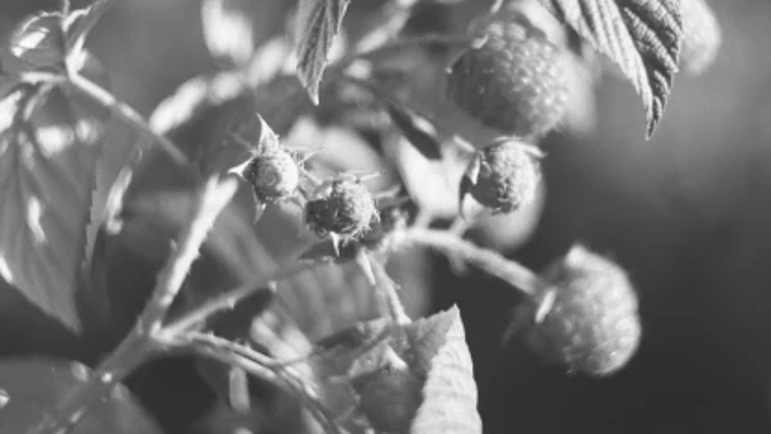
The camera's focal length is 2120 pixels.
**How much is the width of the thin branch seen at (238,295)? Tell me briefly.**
My estimate is 0.2 cm.

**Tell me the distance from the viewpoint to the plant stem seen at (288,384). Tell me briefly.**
The camera is 27.1 cm from the plant stem seen at (288,384).

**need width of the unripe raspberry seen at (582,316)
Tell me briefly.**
I'd put it at 1.6 cm.

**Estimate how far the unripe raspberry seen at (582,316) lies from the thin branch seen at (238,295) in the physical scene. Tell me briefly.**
They're about 4.9 cm apart.

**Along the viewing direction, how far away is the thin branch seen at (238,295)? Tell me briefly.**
27.3 cm, roughly.

